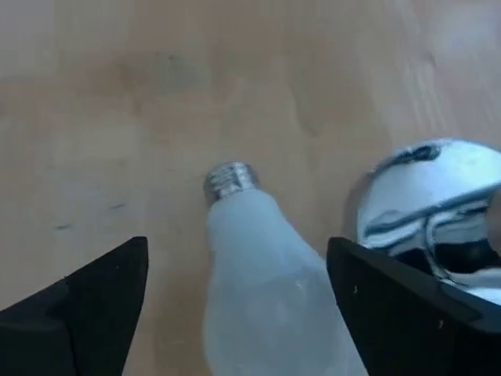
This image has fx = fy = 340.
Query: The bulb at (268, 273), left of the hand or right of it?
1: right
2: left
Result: 1: right
